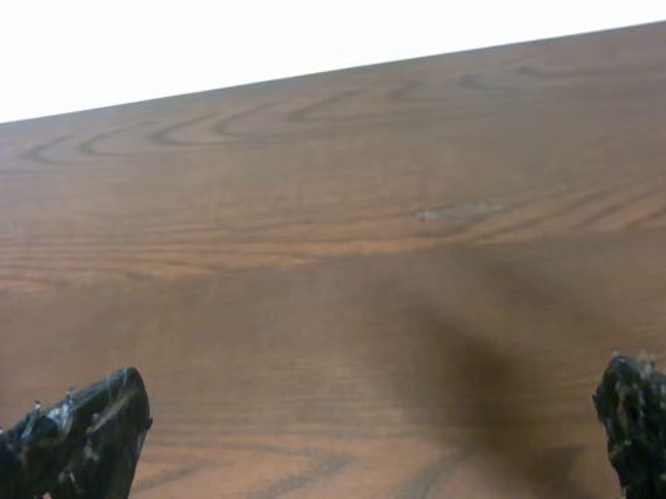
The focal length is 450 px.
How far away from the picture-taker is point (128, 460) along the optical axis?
0.091 m

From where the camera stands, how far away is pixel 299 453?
1.087ft

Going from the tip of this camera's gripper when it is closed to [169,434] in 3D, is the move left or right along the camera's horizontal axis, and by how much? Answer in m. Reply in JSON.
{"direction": "left", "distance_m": 0.133}

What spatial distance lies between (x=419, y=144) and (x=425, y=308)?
21.8cm

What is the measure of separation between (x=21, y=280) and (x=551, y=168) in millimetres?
579

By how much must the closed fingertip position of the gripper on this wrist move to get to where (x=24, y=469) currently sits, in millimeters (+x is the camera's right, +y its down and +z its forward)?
(-49, -4, -29)

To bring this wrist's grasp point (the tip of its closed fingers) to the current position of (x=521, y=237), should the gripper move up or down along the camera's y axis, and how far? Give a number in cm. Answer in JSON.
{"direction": "up", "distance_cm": 4.5}

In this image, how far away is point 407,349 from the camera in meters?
0.363

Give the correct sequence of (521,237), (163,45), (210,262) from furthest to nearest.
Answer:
(163,45), (210,262), (521,237)

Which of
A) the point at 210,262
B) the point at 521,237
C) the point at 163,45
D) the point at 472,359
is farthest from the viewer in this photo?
the point at 163,45

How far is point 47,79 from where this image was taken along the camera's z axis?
692 millimetres

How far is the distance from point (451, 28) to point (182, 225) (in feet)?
1.429

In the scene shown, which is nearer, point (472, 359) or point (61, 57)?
point (472, 359)

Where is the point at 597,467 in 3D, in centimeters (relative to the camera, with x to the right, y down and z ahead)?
(17.3, 14.3, 28.2)

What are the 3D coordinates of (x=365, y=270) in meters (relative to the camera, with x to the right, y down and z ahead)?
(0.031, 0.020, 0.421)

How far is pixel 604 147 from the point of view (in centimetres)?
45.4

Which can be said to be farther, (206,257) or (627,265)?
(206,257)

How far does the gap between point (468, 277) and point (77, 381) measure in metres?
0.358

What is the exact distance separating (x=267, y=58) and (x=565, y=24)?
16.31 inches

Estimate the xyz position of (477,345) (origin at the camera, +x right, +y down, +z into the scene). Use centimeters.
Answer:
(11.6, 7.7, 35.1)

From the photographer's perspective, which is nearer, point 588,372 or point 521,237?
point 588,372

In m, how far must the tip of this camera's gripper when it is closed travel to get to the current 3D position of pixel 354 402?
0.264

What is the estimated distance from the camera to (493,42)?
610 mm

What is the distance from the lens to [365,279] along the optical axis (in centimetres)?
41.5

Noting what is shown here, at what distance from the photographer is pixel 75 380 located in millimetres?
413

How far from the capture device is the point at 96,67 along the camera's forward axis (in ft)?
2.207

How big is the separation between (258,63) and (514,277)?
1.572 feet
